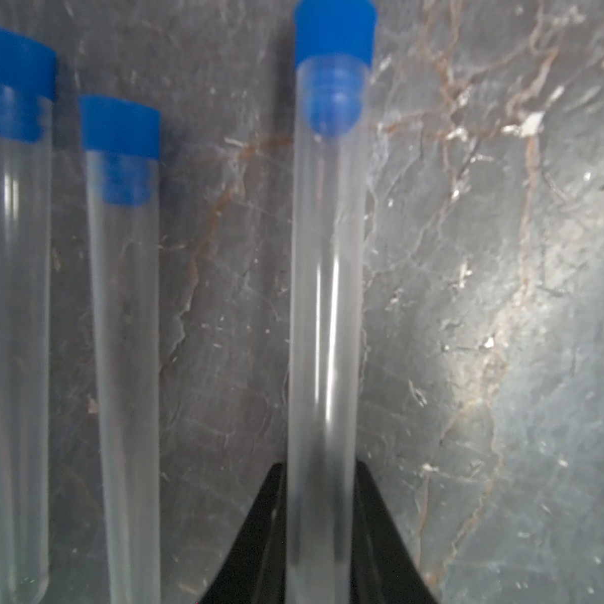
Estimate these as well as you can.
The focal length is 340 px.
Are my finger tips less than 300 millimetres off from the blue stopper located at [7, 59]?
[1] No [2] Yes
[2] Yes
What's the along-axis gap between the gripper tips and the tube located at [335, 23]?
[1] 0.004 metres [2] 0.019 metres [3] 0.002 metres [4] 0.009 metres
[2] 0.019 metres
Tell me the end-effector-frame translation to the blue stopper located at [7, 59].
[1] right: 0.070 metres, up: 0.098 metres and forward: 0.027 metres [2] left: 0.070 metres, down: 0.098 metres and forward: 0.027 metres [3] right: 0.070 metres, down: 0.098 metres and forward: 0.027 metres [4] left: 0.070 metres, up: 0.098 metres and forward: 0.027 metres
[4] left: 0.070 metres, up: 0.098 metres and forward: 0.027 metres
